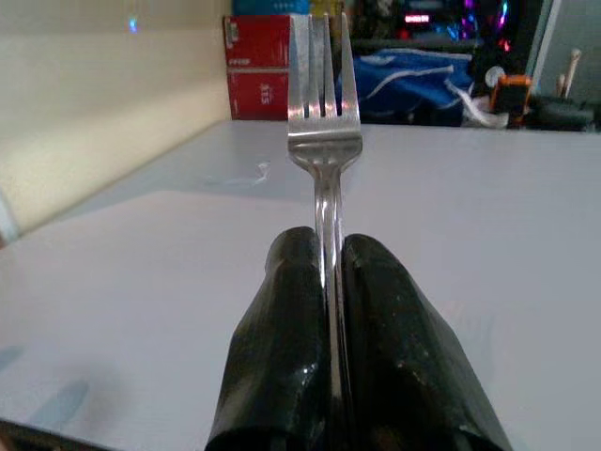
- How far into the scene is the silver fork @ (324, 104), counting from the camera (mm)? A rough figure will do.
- I'd say 129 millimeters.
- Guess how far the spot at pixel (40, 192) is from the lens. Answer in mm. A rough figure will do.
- It's about 440 millimeters away.
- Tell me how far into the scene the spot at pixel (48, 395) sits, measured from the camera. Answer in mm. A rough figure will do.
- I'd say 215 millimeters.
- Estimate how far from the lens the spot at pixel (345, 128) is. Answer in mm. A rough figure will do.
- Its depth is about 123 millimeters.
